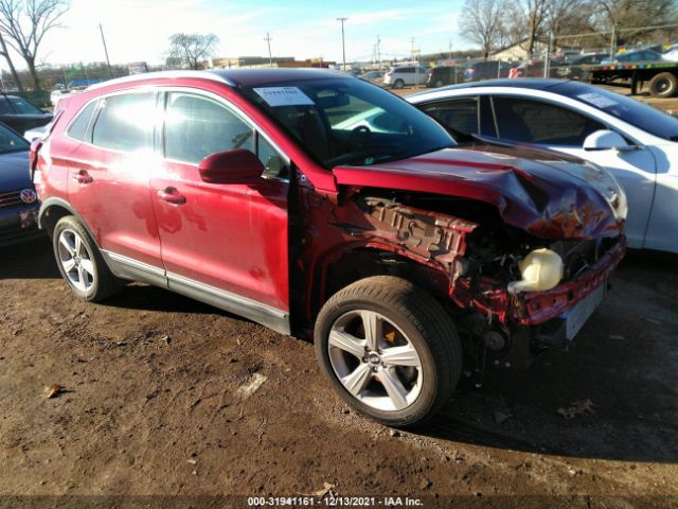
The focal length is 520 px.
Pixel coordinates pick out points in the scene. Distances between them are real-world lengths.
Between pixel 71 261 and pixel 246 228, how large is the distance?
8.22 ft

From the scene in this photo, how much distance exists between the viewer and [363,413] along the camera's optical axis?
288 centimetres

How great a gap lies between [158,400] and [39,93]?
130 feet

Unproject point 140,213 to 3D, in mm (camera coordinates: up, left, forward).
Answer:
(290, 1414, 3721)

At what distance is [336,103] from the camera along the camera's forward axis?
3.50m

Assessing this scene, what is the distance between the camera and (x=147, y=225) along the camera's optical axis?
372 cm

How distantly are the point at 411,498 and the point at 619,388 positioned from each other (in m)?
1.52

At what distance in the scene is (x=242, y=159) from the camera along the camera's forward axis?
2.78 m

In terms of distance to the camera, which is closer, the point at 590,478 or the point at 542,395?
the point at 590,478

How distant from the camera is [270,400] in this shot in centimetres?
314

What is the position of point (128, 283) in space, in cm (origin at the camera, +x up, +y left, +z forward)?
(-27, 194, 483)

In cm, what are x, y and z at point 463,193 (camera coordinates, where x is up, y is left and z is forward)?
(27, -56, 234)

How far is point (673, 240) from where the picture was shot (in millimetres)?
4168

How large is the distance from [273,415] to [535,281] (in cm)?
163

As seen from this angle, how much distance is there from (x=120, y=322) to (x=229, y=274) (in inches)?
59.7

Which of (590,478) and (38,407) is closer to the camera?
(590,478)

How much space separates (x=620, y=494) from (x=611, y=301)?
2116 mm

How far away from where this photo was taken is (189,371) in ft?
11.5

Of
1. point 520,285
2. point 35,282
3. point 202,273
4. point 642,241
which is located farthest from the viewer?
point 35,282

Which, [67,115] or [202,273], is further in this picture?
[67,115]

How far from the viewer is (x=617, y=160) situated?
435 cm

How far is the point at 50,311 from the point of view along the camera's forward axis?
15.0 feet

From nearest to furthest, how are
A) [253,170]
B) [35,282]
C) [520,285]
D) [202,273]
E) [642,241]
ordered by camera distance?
[520,285], [253,170], [202,273], [642,241], [35,282]
